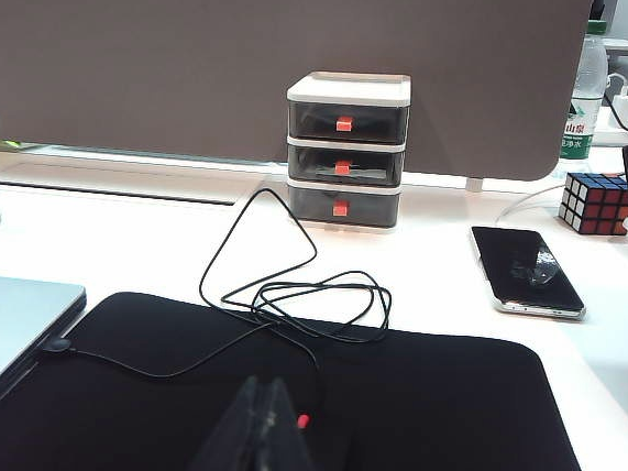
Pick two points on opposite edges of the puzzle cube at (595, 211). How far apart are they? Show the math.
True span ≈ 7.0 cm
Edges: (595, 174), (595, 234)
Span in the image = 234 − 174 = 60 px
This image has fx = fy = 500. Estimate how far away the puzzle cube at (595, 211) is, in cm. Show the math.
Distance from the camera = focal length × true span / span in the image = 500 × 7.0 / 60 = 58.3 cm
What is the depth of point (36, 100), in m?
0.78
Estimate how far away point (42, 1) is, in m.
0.71
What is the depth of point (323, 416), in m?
0.32
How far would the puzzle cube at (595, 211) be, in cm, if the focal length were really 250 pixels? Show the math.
Distance from the camera = focal length × true span / span in the image = 250 × 7.0 / 60 = 29.2 cm
